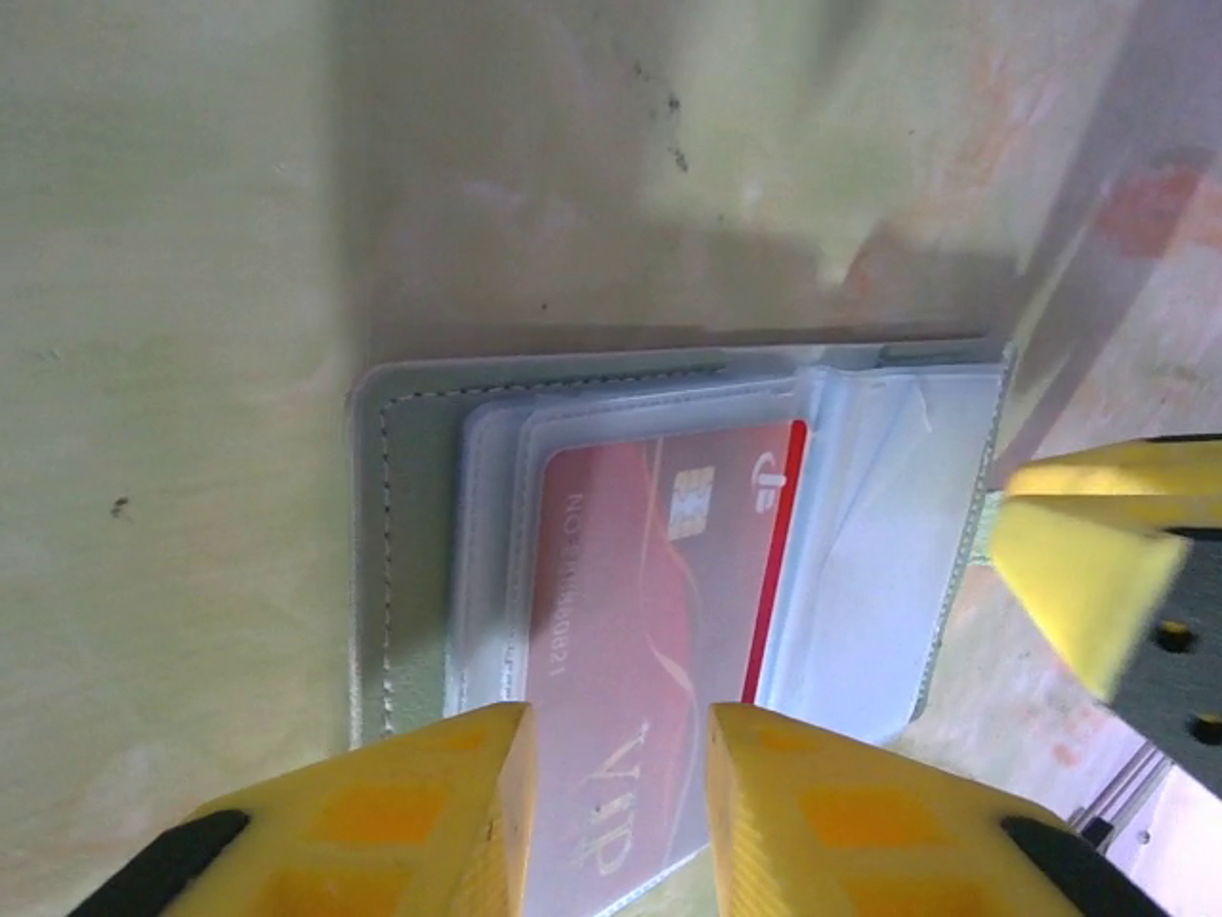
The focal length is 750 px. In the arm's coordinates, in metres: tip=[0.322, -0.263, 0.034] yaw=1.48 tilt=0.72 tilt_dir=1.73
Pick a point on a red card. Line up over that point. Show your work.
Red card: pixel (663, 530)
Where the gripper would land: (553, 642)
Error right in the image ≈ 0.020 m
Error up in the image ≈ 0.011 m
Image right, in the arm's axes = (cos(yaw), sin(yaw)) = (cos(1.48), sin(1.48)) = (0.091, 0.996)
Image up, in the arm's axes = (-sin(yaw), cos(yaw)) = (-0.996, 0.091)
Move = error right × image right + error up × image up = 0.020 × (0.091, 0.996) + 0.011 × (-0.996, 0.091) = (-0.009, 0.021) m
Goal = tip + move = (0.322, -0.263) + (-0.009, 0.021) = (0.313, -0.242) m
Length of the move = √((-0.009)² + 0.021²) = 0.023 m
Already lined up (within 0.02 m)? 0.023 ≥ 0.02, so no
